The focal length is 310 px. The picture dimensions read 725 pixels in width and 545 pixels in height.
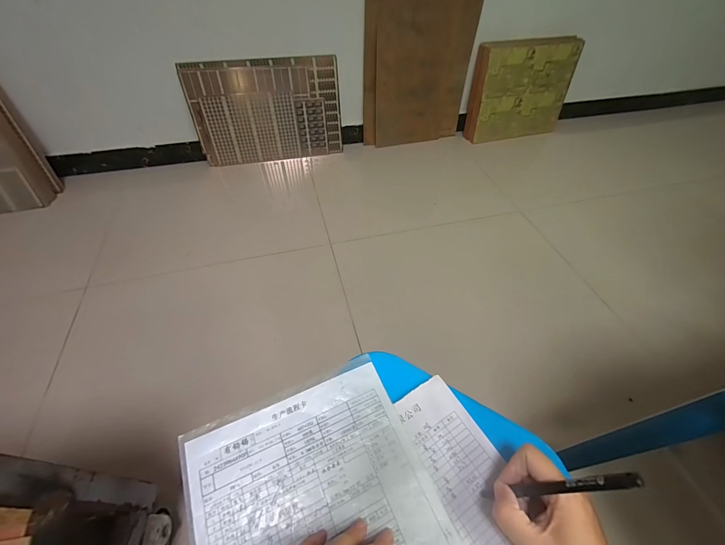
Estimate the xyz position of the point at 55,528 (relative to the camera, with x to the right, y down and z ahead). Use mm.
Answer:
(-332, 276, 330)

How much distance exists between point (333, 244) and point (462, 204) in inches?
22.07

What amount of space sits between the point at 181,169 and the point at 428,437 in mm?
1477

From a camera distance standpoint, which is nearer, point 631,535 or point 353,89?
point 631,535

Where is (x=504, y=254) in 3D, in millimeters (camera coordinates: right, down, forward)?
(493, -61, 1060)

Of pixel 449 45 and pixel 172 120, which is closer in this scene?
pixel 449 45

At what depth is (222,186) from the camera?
1436 mm

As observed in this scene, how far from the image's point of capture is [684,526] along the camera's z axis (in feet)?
1.912

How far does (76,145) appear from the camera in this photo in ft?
4.075

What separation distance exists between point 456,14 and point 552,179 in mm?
959

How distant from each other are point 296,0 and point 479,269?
1.185 m

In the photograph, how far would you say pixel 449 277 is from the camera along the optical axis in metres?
1.123

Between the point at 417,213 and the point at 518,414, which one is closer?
the point at 518,414

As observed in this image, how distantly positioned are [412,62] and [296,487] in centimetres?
150.4

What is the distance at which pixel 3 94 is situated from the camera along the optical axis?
42.41 inches

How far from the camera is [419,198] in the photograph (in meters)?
1.283

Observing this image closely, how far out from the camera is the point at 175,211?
1.361m

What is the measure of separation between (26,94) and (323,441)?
5.485 ft

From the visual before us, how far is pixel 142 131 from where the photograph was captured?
134.0 centimetres

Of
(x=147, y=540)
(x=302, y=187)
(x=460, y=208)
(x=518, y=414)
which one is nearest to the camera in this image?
(x=147, y=540)

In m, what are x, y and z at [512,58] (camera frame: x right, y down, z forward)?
(0.647, -0.921, 1.318)

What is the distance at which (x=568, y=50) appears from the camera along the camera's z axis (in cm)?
133.9

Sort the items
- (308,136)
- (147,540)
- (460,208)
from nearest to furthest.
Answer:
(147,540) < (460,208) < (308,136)
